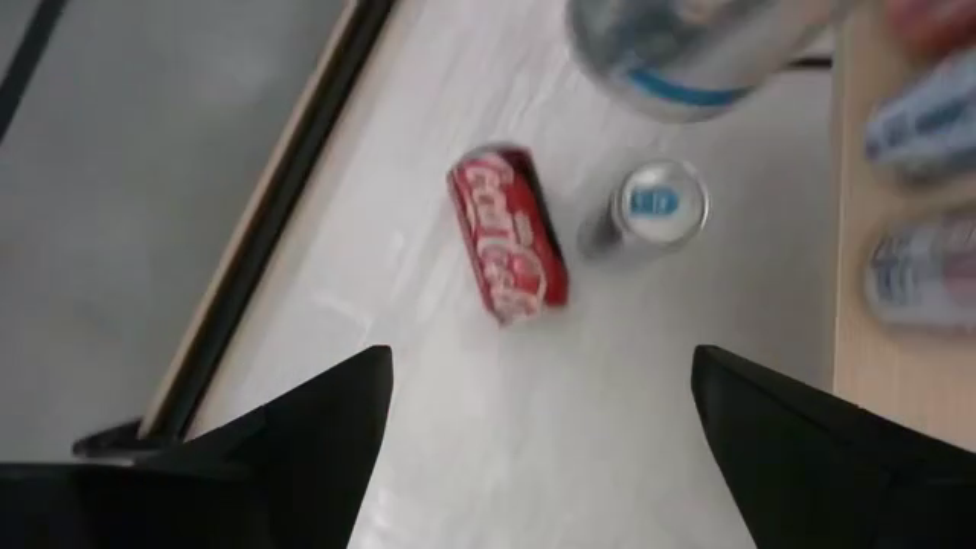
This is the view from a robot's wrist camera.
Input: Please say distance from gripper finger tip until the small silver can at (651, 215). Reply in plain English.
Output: Something like 6.9 inches.
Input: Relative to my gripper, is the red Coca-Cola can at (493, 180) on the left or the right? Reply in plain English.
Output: The answer is left.
